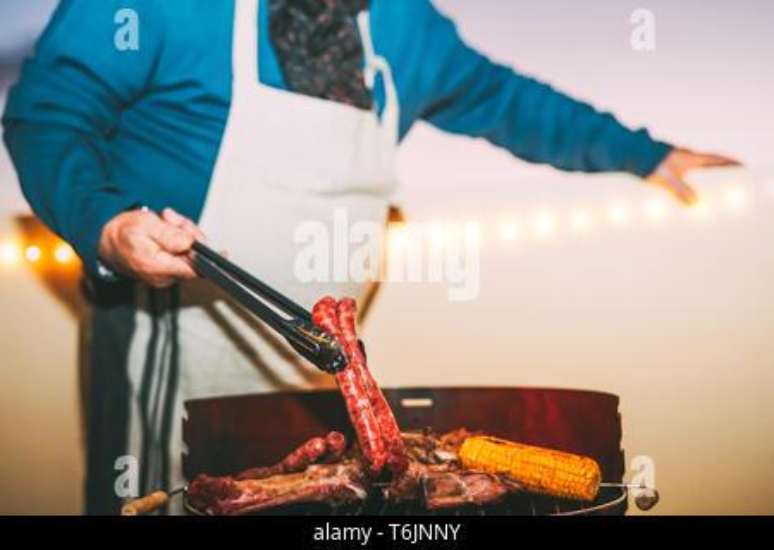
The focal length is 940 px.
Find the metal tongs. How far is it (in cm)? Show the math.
Pixel: (269, 315)
Opposite edges: (193, 248), (344, 366)
Size in pixels = sqrt((344 - 193)^2 + (366 - 248)^2) = 192 px
Physical size: about 20.4 cm
Distance = focal length * physical size / size in pixels = 940 * 20.4 / 192 = 99.9 cm
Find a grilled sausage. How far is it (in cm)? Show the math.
Pixel: (353, 392)
Opposite edges: (322, 299), (380, 470)
Size in pixels = sqrt((380 - 322)^2 + (470 - 299)^2) = 181 px
Physical size: about 19.3 cm
Distance = focal length * physical size / size in pixels = 940 * 19.3 / 181 = 100.2 cm
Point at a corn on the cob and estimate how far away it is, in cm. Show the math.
Pixel: (534, 466)
Opposite edges: (461, 447), (597, 483)
Size in pixels = sqrt((597 - 461)^2 + (483 - 447)^2) = 141 px
Physical size: about 14.9 cm
Distance = focal length * physical size / size in pixels = 940 * 14.9 / 141 = 99.3 cm
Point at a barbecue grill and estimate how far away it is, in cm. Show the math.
Pixel: (413, 408)
Opposite edges: (183, 435), (620, 442)
Size in pixels = sqrt((620 - 183)^2 + (442 - 435)^2) = 437 px
Physical size: about 54.2 cm
Distance = focal length * physical size / size in pixels = 940 * 54.2 / 437 = 116.6 cm
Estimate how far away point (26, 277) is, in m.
1.337
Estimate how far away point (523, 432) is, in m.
1.169
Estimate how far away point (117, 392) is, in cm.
124.8
